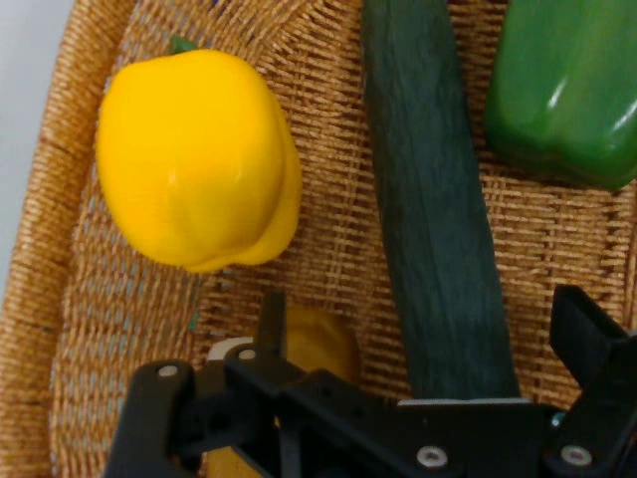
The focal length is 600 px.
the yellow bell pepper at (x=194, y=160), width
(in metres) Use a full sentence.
The real width of the yellow bell pepper at (x=194, y=160) is roughly 0.073 metres.
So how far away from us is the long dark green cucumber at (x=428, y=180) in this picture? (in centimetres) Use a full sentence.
The z-distance from the camera to the long dark green cucumber at (x=428, y=180) is 21.1 centimetres.
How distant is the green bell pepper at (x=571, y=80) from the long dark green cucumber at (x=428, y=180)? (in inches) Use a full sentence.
The estimated distance from the green bell pepper at (x=571, y=80) to the long dark green cucumber at (x=428, y=180) is 2.1 inches.
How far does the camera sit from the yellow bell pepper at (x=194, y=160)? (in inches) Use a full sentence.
The yellow bell pepper at (x=194, y=160) sits 8.1 inches from the camera.
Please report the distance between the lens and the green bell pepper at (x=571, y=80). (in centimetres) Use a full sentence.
Measured from the camera, the green bell pepper at (x=571, y=80) is 18.8 centimetres away.
